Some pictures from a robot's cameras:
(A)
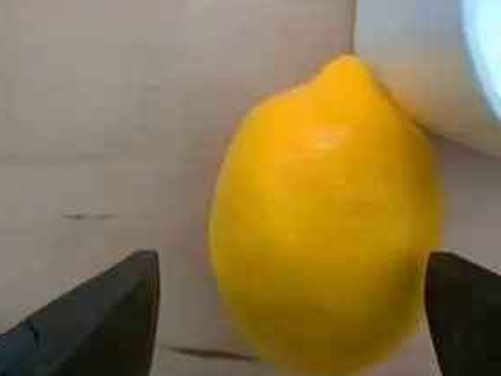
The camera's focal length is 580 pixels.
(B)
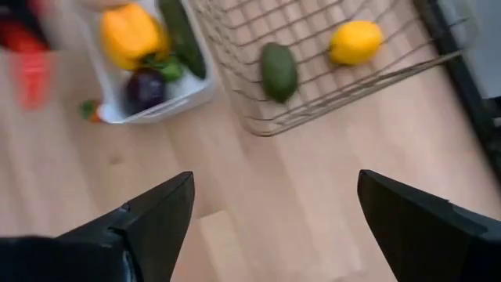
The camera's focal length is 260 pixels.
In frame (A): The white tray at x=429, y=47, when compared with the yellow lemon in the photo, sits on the right.
